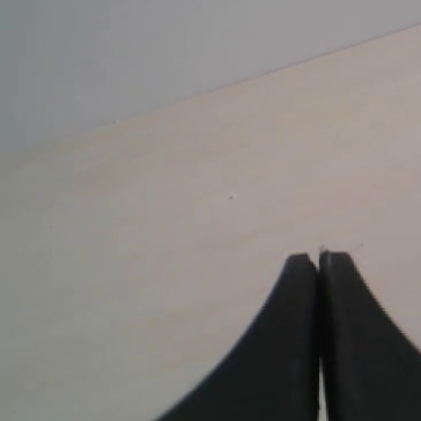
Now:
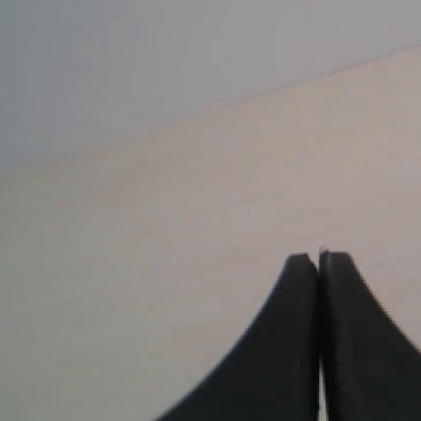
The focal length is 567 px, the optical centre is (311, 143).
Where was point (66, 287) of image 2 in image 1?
[50, 275]
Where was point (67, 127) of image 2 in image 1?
[49, 114]
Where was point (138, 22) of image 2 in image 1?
[120, 6]
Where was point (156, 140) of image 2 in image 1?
[141, 126]
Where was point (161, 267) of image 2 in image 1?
[147, 254]
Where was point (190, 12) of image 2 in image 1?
out of view
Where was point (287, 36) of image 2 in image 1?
[273, 20]
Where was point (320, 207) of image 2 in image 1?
[308, 192]
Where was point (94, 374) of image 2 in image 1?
[80, 361]
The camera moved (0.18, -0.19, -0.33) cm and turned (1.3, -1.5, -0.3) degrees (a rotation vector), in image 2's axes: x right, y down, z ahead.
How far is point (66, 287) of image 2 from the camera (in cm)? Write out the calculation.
Match in image 1: (50, 275)
Lens distortion: small
With the camera's turn undone = (50, 275) rotated by (-1.3, 1.5, 0.3) degrees = (66, 286)
Shift in y = 286 - 287 = -1 px, too small to triangulate
Depth: about 48.2 cm
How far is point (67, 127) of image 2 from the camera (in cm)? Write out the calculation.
Match in image 1: (49, 114)
Lens distortion: small
With the camera's turn undone = (49, 114) rotated by (-1.3, 1.5, 0.3) degrees = (67, 126)
Shift in y = 126 - 127 = -1 px, too small to triangulate
Depth: about 67.0 cm
